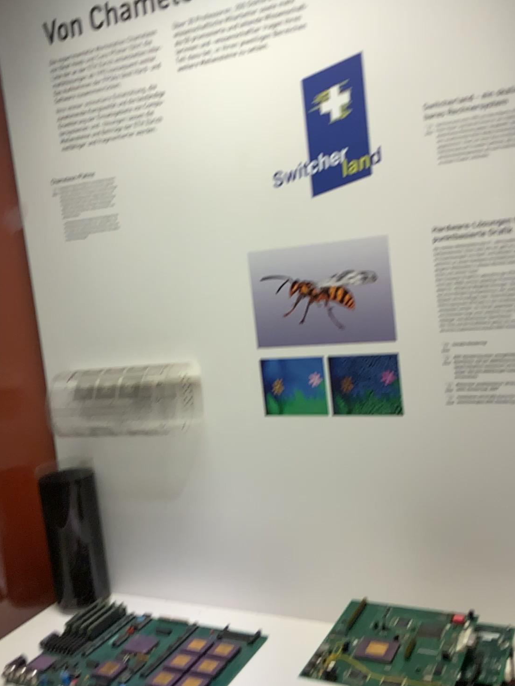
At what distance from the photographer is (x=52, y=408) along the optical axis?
4.34 feet

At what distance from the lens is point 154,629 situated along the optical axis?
3.74 ft

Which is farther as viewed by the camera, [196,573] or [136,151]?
[196,573]

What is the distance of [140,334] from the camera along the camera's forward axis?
3.73ft

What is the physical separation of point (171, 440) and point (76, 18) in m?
0.68

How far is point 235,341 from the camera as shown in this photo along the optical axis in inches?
37.5

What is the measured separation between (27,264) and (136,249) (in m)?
0.29

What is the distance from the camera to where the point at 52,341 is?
4.22 feet

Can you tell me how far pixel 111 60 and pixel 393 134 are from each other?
0.64m

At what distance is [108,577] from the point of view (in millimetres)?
1326

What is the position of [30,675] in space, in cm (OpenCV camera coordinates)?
(-32, 47, 105)

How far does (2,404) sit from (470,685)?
3.11ft

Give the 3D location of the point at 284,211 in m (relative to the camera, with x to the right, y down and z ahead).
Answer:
(0.03, -0.13, 0.74)

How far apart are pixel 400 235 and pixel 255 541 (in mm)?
595

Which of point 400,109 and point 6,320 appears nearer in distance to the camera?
point 400,109

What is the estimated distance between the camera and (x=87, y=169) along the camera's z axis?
3.88 ft

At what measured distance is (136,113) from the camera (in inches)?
43.3

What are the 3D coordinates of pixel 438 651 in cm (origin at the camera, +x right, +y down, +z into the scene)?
(20, 35, 85)

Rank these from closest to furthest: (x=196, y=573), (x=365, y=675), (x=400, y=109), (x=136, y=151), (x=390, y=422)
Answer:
(x=400, y=109), (x=390, y=422), (x=365, y=675), (x=136, y=151), (x=196, y=573)

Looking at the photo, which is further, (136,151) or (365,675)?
(136,151)

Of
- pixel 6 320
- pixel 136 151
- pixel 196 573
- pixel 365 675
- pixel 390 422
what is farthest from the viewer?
pixel 6 320

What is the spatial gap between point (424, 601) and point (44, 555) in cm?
81

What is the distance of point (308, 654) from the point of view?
3.39 feet
